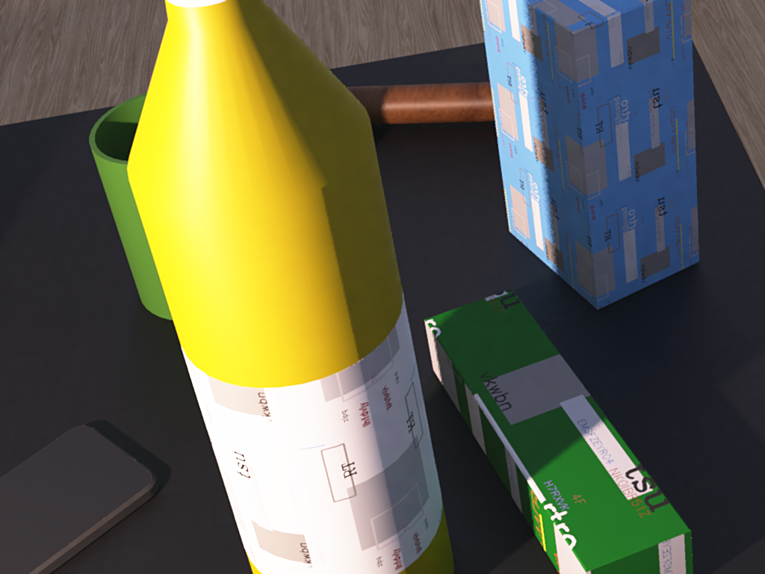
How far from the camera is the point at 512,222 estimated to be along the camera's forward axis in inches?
33.22

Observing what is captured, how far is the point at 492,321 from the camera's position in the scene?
73.8cm

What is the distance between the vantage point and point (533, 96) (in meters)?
0.75

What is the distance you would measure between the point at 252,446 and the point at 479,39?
1.77 metres

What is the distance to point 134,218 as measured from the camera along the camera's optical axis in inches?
31.39

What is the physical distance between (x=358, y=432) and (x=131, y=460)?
8.48 inches

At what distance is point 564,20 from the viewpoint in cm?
69.5

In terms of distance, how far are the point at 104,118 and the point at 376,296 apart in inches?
12.92

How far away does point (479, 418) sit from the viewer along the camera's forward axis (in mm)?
702

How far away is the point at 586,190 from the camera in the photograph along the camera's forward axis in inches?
29.14

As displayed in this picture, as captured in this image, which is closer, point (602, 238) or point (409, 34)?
point (602, 238)

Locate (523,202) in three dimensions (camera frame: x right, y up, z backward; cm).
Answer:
(7.8, 4.7, -81.7)

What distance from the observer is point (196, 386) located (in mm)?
571

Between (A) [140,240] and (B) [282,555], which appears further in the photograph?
(A) [140,240]

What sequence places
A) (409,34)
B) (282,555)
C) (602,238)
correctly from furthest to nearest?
1. (409,34)
2. (602,238)
3. (282,555)

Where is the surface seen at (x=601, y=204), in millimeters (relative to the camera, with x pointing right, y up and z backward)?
(111, 42, -749)

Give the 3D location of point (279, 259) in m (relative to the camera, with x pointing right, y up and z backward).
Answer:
(-0.035, 0.009, -0.505)

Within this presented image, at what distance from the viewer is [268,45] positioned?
0.49 meters

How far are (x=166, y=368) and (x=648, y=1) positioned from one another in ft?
1.05

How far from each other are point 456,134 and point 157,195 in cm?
46.2

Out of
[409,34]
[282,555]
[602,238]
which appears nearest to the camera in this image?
[282,555]

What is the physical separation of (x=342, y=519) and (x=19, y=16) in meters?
2.17

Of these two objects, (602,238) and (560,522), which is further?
(602,238)
